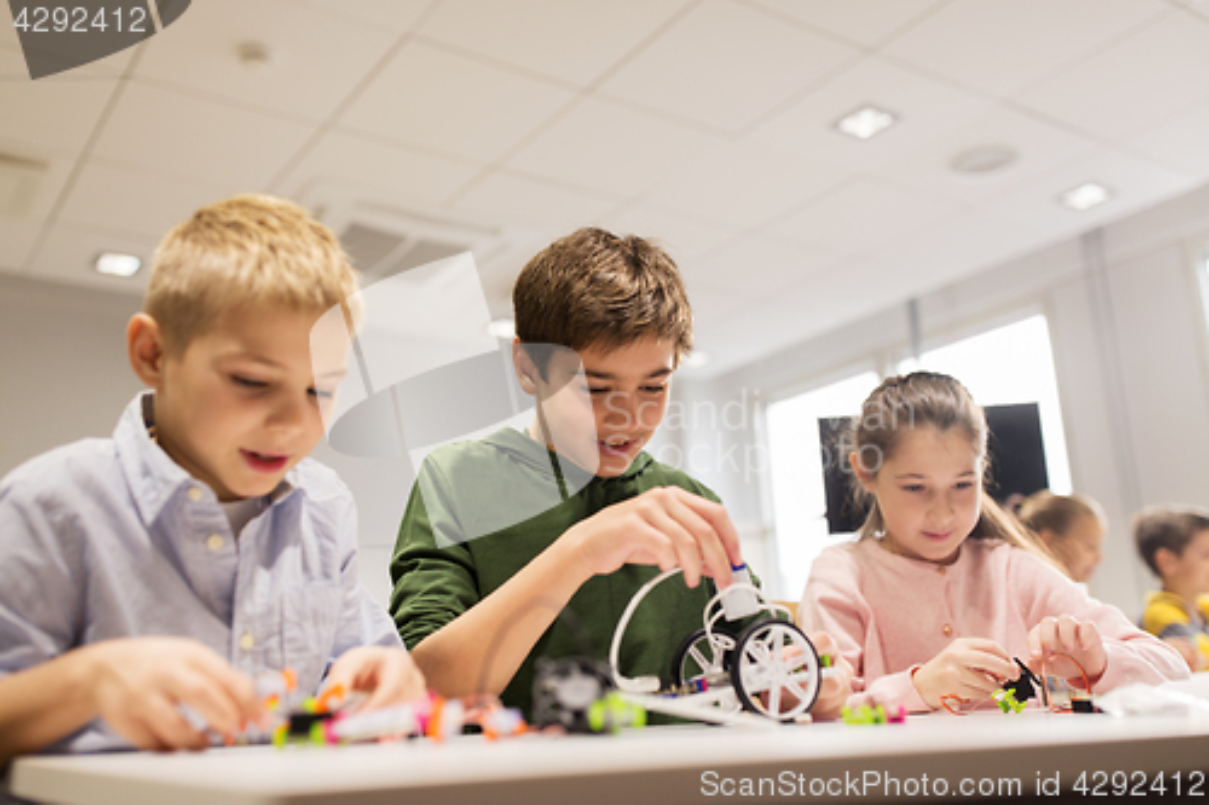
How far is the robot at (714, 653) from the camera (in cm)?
60.1
